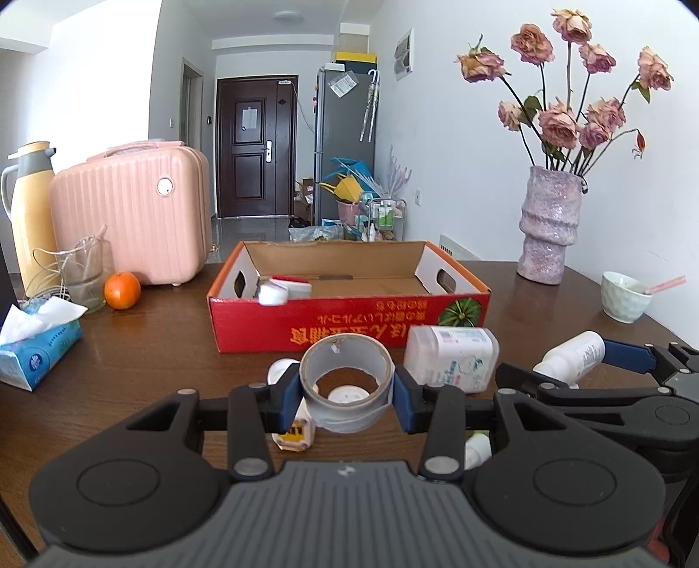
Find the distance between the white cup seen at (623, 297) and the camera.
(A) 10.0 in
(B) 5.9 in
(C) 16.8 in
C

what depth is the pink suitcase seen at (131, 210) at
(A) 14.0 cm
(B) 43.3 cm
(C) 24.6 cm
B

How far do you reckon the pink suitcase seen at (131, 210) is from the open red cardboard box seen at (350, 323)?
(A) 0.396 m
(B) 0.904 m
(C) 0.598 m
A

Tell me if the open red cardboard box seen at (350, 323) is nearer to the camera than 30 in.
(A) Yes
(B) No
A

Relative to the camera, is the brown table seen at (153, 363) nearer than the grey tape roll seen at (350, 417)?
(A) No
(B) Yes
A

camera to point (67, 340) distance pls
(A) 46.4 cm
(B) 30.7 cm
B

